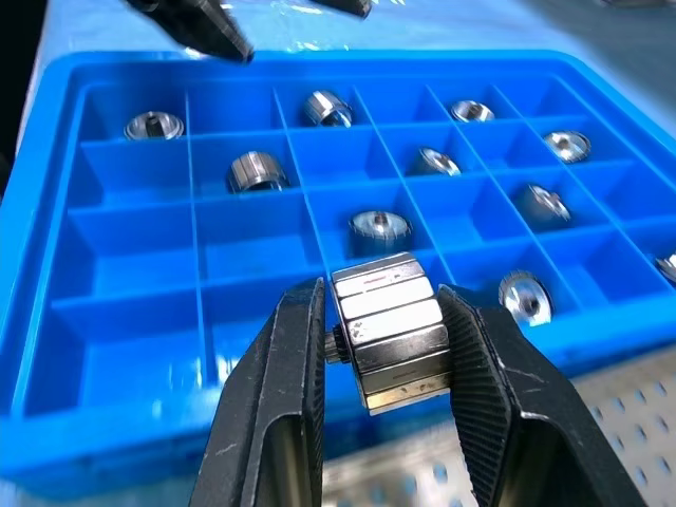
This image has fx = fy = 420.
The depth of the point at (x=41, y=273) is 0.146 m.
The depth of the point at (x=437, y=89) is 0.272 m.
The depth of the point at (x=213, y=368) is 0.168 m.
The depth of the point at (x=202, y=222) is 0.199 m.
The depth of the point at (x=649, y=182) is 0.240 m.
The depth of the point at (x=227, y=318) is 0.182 m.
